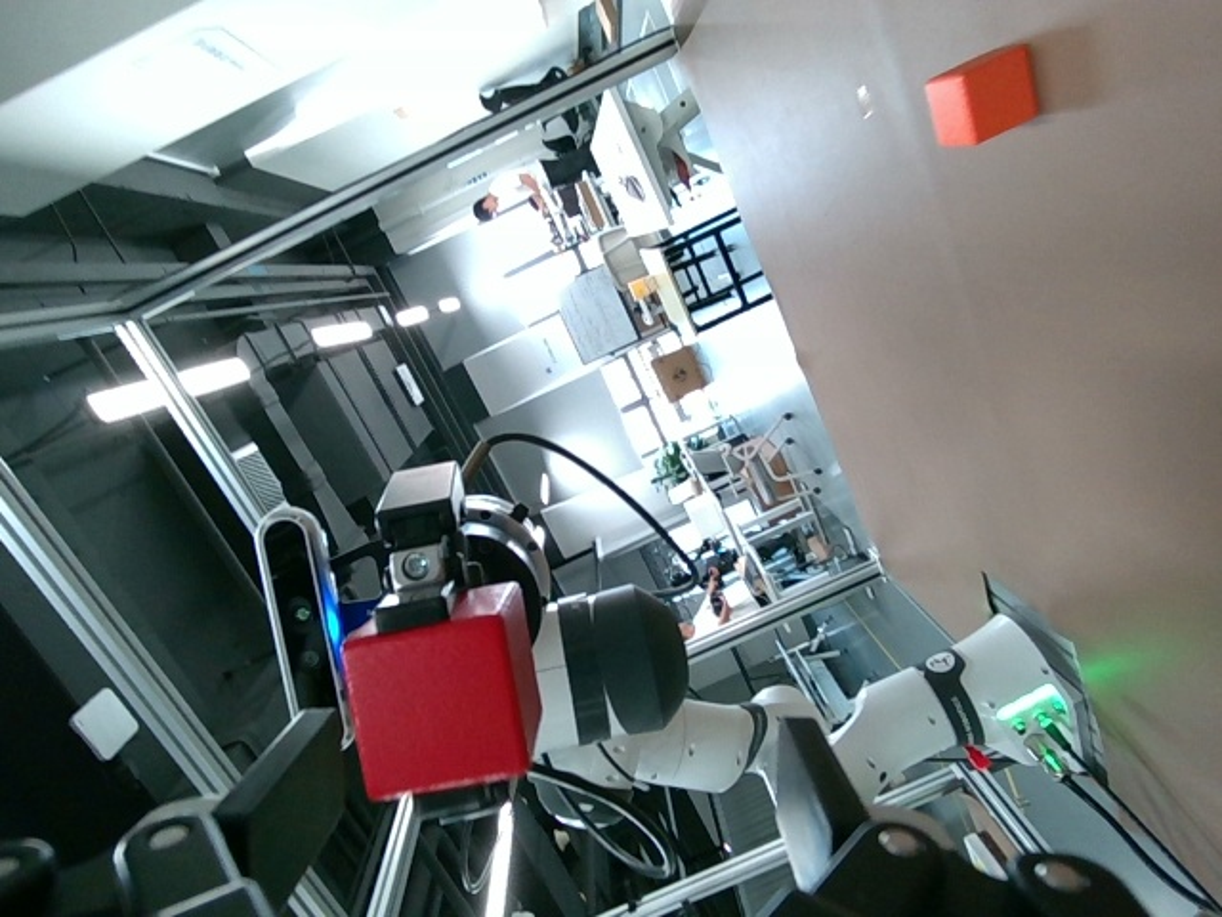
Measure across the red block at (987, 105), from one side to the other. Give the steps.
Actual size ≈ 5.3 cm
Opposite edges: (972, 60), (997, 134)
Size in the image = √((997 − 972)² + (134 − 60)²) = 78 px
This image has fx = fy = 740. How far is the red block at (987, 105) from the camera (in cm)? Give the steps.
Depth = focal length × actual size ÷ size in the image = 740 × 5.3 ÷ 78 = 50.3 cm
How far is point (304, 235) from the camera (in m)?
1.389
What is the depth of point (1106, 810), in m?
0.907
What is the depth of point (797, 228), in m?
1.174
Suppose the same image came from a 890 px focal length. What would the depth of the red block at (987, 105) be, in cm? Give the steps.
Depth = focal length × actual size ÷ size in the image = 890 × 5.3 ÷ 78 = 60.5 cm
